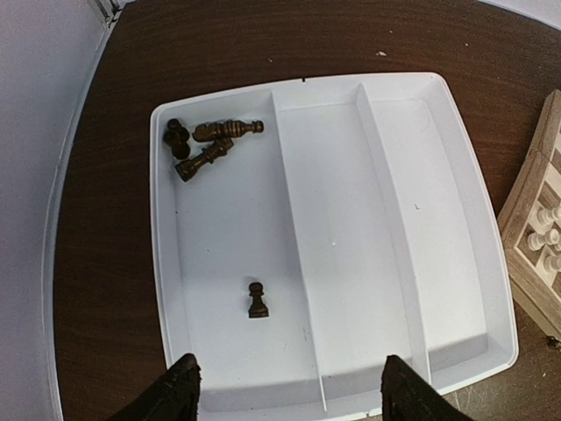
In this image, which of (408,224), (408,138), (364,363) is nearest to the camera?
(364,363)

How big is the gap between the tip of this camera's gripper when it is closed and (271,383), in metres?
0.141

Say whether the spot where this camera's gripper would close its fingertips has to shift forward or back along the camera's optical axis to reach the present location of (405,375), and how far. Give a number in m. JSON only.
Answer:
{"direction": "back", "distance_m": 0.018}

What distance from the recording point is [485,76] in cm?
28.5

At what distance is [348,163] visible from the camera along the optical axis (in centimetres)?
25.3

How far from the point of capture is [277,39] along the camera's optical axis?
298 millimetres

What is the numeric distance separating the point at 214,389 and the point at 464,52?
0.465 m

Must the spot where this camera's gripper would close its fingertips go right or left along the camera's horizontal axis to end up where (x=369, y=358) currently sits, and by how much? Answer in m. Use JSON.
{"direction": "right", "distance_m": 0.064}

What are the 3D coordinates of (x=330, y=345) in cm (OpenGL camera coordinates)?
(3.3, -9.9, -21.7)

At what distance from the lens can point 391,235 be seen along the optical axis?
0.773ft

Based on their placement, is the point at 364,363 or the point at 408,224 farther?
the point at 408,224

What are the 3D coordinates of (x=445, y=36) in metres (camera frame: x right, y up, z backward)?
(0.208, 0.241, -0.302)

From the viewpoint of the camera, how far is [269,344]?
218 millimetres

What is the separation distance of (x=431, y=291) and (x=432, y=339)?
42 mm

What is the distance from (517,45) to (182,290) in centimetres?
55.3

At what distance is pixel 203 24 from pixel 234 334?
35.7 cm

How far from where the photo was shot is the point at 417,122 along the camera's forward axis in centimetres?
26.3

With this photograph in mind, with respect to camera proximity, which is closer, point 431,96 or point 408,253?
point 408,253

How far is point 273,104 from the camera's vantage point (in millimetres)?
246

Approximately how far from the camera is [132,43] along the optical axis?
30.8 centimetres

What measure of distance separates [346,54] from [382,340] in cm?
29.0

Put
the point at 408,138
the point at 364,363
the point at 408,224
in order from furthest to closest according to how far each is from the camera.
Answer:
the point at 408,138, the point at 408,224, the point at 364,363

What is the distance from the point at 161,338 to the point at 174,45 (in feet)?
1.072

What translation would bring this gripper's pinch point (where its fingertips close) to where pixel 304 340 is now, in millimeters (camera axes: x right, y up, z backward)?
(12, -43, -125)

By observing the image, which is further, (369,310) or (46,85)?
(46,85)

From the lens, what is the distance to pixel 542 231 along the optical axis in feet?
0.696

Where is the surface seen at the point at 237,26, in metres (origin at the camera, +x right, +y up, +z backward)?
(-0.063, 0.235, -0.306)
